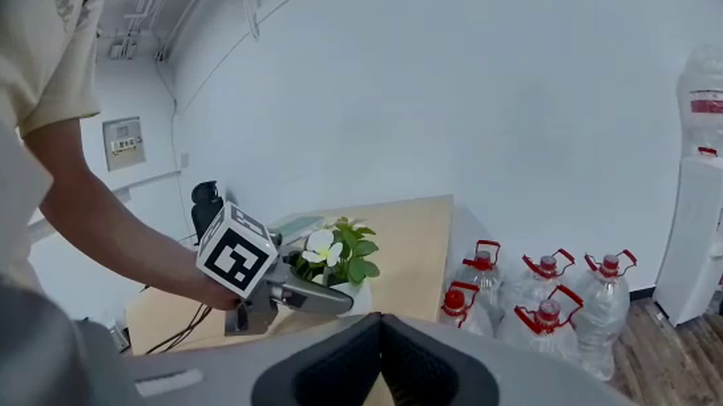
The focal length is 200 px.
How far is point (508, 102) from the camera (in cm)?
65.5
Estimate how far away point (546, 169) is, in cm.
68.1
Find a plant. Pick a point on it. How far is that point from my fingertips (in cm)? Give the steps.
Where the fingertips would meet: pixel (371, 314), depth: about 10.7 cm
Plant: pixel (335, 254), depth: about 24.5 cm
Ahead = object depth - fingertip depth = 24.5 - 10.7 = 13.8 cm
Right of the fingertips: about -5.4 cm
Down from the fingertips: about -1.0 cm
Straight-line distance = sqrt(ahead^2 + right^2 + down^2) = sqrt(13.8^2 + (-5.4)^2 + (-1.0)^2) = 14.9 cm
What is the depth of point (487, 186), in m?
0.80
